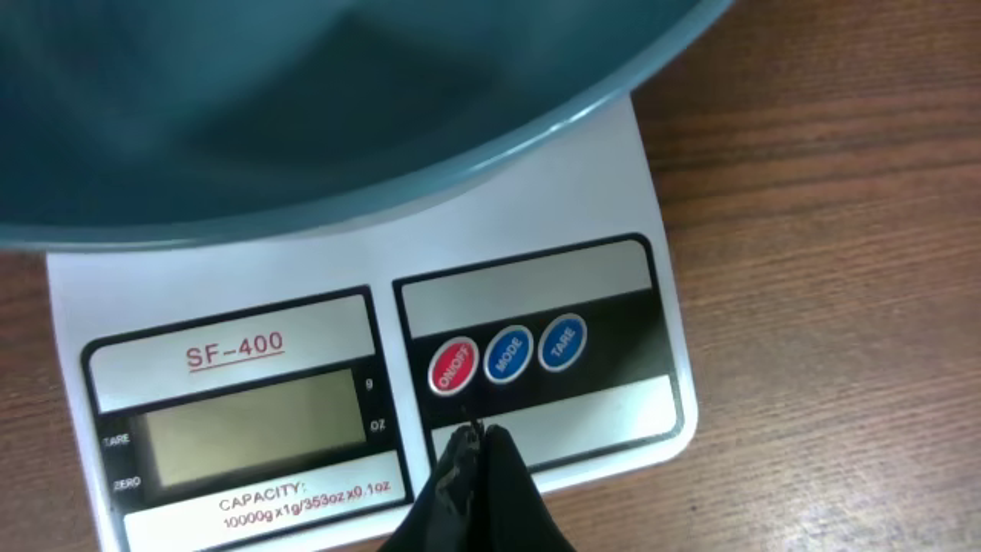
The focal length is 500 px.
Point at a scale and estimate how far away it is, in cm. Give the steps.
Position in the image: (284, 361)
Opposite edges: (76, 432), (670, 274)
Apparent span = sqrt((670 - 76)**2 + (432 - 274)**2) = 615 px
Real span ~ 15.2 cm
Distance = focal length * real span / apparent span = 500 * 15.2 / 615 = 12.4 cm
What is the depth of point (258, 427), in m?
0.121
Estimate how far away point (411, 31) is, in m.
0.117
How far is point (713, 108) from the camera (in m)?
0.165
